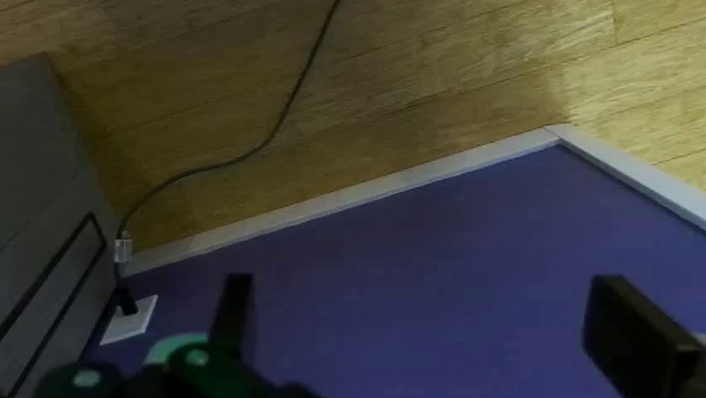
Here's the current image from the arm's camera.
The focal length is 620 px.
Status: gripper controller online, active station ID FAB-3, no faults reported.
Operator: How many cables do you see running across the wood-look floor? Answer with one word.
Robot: One
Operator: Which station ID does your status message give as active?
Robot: Station FAB-3
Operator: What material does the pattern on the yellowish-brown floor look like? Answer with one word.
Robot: Wood
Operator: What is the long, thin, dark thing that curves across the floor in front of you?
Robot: It is a black cable.
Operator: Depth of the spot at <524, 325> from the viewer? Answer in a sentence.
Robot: The spot at <524, 325> sits 730 millimetres from the camera.
